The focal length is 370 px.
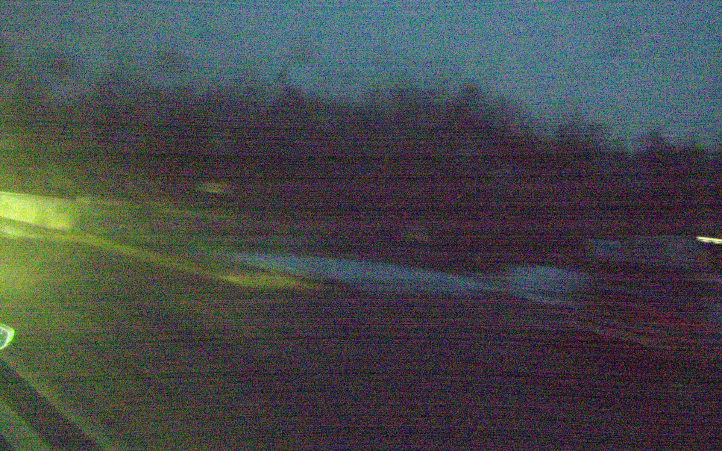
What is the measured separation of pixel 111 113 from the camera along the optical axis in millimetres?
8908

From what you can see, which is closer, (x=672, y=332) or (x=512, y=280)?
(x=672, y=332)

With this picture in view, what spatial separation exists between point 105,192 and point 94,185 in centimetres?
61

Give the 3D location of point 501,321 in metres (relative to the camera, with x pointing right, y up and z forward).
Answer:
(2.53, -1.51, 6.77)

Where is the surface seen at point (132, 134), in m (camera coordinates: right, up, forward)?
(-6.22, 2.64, 10.02)

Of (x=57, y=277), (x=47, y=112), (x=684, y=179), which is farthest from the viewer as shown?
(x=684, y=179)

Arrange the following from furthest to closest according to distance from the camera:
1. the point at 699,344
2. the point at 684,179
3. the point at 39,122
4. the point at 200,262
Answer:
the point at 684,179, the point at 39,122, the point at 200,262, the point at 699,344

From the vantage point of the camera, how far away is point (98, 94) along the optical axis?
9.14m

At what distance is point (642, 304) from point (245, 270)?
673 cm

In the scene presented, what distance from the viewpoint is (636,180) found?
43.5 meters

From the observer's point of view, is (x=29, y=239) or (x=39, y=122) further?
(x=39, y=122)

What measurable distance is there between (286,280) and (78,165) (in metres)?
44.1

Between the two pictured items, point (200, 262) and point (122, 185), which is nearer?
point (200, 262)

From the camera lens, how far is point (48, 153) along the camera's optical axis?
40723 millimetres

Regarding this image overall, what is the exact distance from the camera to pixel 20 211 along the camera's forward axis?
45.2ft

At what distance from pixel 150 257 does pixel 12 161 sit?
87.9 ft

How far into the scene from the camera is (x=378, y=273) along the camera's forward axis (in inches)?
401

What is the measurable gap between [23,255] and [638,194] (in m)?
52.2

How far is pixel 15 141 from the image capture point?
26027 mm

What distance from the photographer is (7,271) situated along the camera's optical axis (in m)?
5.97

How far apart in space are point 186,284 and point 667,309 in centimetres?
772

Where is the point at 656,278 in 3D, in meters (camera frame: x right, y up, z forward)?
(3.67, -0.52, 4.65)

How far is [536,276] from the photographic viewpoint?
16.1m
